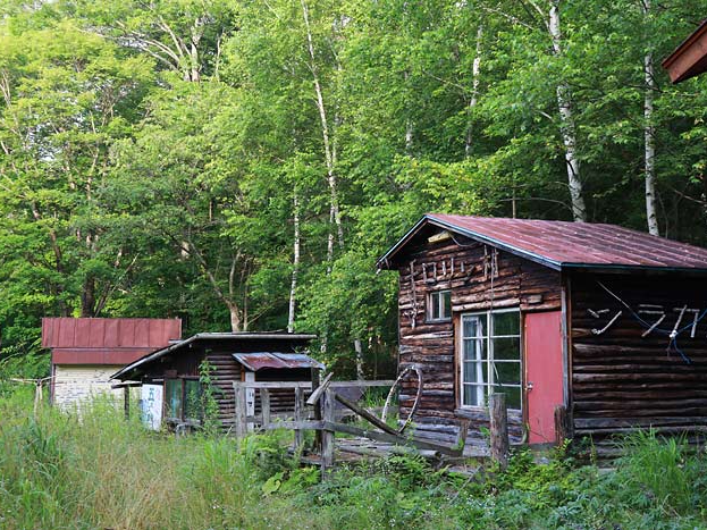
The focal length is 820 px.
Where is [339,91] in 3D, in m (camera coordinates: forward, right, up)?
(27.10, -0.45, 5.71)

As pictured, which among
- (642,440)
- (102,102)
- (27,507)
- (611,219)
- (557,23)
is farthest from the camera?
(102,102)

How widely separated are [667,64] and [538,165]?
10.1 m

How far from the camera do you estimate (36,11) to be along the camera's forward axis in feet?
129

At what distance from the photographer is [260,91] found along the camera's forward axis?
1176 inches

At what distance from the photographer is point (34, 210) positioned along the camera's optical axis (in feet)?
114

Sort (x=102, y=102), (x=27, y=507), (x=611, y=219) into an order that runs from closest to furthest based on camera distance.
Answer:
(x=27, y=507)
(x=611, y=219)
(x=102, y=102)

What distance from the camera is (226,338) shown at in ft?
71.9

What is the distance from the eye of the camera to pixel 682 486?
9.07 metres

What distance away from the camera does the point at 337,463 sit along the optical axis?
11715 mm

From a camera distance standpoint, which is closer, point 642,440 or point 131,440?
point 131,440

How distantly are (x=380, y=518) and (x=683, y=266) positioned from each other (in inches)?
262

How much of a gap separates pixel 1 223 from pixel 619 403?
28909 millimetres

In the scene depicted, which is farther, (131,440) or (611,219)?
(611,219)

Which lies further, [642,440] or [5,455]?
[642,440]

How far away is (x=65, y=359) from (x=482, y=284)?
65.5 ft

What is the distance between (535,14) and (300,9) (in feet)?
30.1

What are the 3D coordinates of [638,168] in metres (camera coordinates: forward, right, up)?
(20.18, 7.01, 2.37)

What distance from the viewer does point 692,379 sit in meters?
12.8

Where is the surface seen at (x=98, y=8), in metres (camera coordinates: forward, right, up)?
(38.96, -12.01, 12.06)

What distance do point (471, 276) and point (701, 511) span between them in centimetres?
642

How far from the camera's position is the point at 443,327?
14994mm

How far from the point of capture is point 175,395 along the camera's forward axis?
2344 cm
